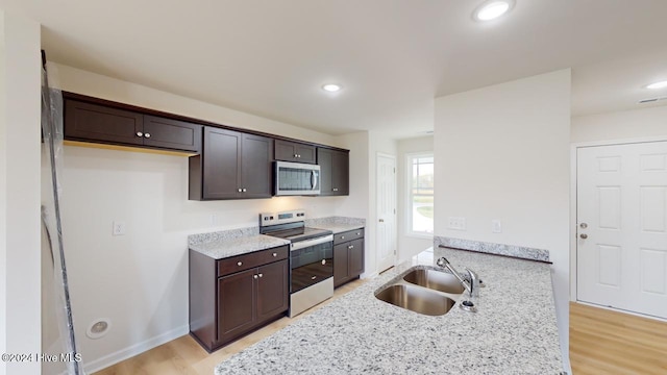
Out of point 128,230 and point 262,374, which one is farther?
point 128,230

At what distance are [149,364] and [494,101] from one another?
3705 mm

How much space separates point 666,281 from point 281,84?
449 cm

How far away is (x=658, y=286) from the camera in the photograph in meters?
2.83

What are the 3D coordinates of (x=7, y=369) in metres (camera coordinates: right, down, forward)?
(-1.73, 0.97, 1.39)

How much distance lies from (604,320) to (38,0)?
523 centimetres

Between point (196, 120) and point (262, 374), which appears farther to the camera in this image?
point (196, 120)

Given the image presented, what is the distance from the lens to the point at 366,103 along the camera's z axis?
2828mm

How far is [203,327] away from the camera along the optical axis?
7.93 feet

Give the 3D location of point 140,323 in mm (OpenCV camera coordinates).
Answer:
(-1735, 1220, 2334)

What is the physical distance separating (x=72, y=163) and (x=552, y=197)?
12.2 feet

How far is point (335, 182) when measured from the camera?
4.06 m

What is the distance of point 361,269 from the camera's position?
13.6 ft

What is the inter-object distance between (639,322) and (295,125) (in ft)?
15.1

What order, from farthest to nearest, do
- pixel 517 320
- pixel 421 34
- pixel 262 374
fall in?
pixel 421 34 → pixel 517 320 → pixel 262 374

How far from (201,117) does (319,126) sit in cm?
164

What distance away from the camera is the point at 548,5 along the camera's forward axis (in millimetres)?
1292

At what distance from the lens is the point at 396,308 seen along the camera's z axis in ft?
4.17

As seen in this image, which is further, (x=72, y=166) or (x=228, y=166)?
(x=228, y=166)

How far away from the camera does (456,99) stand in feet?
8.13

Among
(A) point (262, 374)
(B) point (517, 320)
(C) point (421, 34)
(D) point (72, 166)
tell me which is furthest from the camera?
(D) point (72, 166)

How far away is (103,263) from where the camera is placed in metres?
2.14

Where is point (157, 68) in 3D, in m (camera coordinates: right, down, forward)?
(-1.35, -0.91, 1.99)
